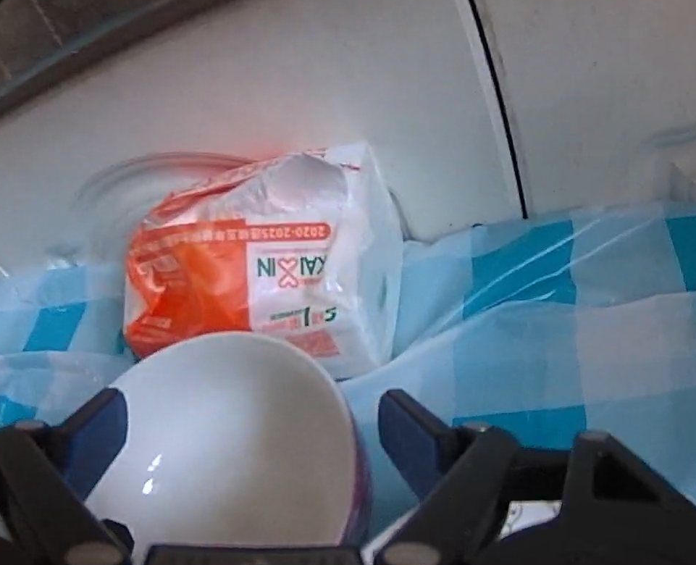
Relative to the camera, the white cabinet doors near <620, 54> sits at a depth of 18.2 centimetres.
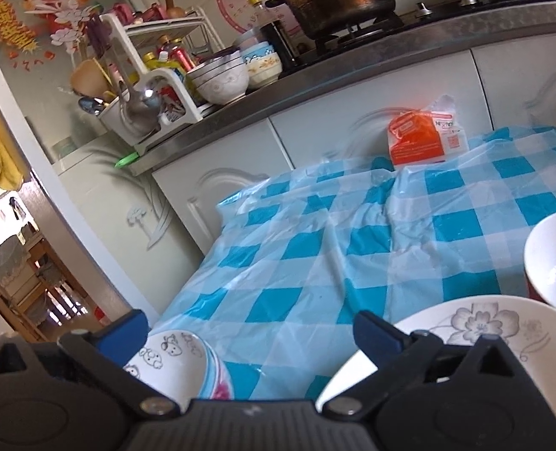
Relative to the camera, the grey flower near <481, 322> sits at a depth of 16.2 centimetres.
